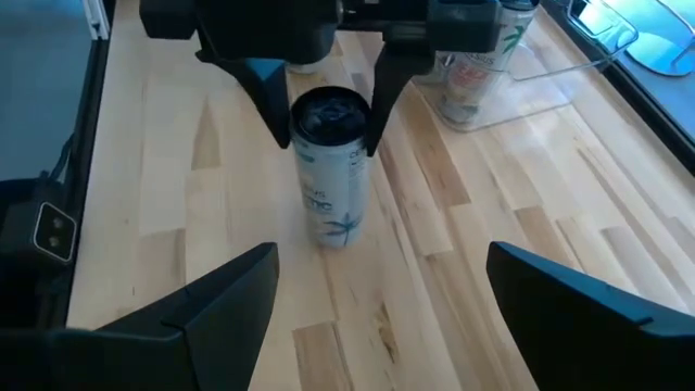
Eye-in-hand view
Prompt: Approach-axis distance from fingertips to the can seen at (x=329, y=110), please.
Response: Only counting the approach direction, the can seen at (x=329, y=110) is forward of the fingertip plane by 143 millimeters.

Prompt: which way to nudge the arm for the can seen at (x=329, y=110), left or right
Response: Relative to the gripper, the can seen at (x=329, y=110) is on the left.

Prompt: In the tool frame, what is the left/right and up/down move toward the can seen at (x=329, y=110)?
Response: The in-plane displacement from the gripper axis to the can seen at (x=329, y=110) amounts to 27 millimeters to the left and 26 millimeters up.

